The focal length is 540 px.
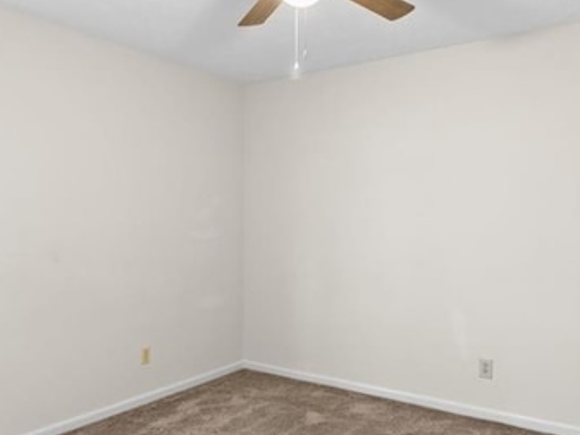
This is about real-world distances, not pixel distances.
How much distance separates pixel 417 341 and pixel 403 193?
1.03 metres

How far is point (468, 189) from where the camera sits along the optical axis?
3.54 metres

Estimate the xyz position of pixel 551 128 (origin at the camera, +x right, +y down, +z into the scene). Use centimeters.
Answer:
(156, -53, 326)

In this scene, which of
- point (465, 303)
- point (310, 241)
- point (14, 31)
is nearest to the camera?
point (14, 31)

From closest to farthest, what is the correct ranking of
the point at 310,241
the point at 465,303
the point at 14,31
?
1. the point at 14,31
2. the point at 465,303
3. the point at 310,241

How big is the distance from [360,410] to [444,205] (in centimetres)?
149

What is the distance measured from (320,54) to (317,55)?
43 millimetres

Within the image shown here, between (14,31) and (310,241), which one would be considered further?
(310,241)

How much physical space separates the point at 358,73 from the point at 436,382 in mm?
2268

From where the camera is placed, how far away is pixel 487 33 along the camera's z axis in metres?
3.36

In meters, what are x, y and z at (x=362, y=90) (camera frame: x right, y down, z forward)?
(0.53, -0.93, 3.98)

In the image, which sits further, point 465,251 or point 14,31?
point 465,251

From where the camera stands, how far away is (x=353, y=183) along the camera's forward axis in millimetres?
4026

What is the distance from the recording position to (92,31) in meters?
3.31

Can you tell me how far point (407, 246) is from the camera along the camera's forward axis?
3786 mm

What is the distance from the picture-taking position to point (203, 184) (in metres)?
4.21

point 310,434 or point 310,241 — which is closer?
point 310,434

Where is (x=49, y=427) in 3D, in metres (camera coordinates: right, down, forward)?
(-1.42, 1.24, 3.10)

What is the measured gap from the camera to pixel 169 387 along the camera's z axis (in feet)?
12.7

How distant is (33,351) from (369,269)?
228 cm

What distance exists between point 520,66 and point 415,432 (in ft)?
7.64

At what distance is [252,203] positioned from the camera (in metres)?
4.56

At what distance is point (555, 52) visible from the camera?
3247 mm
